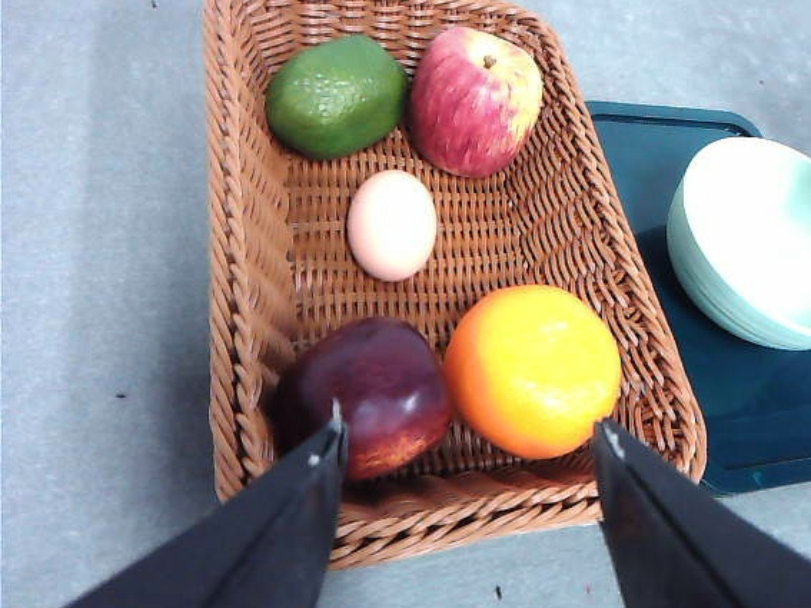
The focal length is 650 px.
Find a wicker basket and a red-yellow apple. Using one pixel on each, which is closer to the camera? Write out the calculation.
Wicker basket: pixel (545, 221), depth ≈ 36.4 cm
Red-yellow apple: pixel (478, 85), depth ≈ 32.9 cm
Depths: 32.9 < 36.4
Closer: red-yellow apple
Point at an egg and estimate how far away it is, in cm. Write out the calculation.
Pixel: (392, 223)
Edge pixels: (391, 170), (391, 281)
Size in pixels = 281 − 170 = 111 px
Real size ≈ 5.5 cm
Depth = focal length × real size / size in pixels = 650 × 5.5 / 111 = 32.2 cm
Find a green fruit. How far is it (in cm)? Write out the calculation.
Pixel: (338, 95)
Edge pixels: (268, 121), (405, 75)
Size in pixels = √((405 − 268)² + (121 − 75)²) = 145 px
Real size ≈ 7.6 cm
Depth = focal length × real size / size in pixels = 650 × 7.6 / 145 = 34.1 cm
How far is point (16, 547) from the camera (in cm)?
24.3
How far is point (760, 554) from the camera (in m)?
0.08
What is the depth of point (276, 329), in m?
0.28
